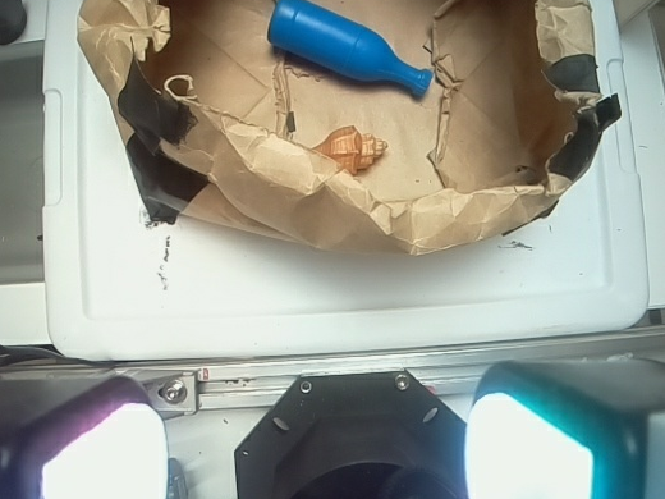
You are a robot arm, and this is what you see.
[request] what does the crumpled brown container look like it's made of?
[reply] brown paper with black tape
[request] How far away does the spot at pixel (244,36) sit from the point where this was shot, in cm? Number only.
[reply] 31.4
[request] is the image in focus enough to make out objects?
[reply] yes, reasonably sharp
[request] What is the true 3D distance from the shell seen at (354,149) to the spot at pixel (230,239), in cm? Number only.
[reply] 11.1
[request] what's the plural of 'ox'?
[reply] oxen
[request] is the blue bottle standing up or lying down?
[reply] lying on its side
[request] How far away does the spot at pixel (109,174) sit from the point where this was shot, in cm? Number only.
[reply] 30.4
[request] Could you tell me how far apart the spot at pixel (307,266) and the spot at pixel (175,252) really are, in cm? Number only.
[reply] 9.8
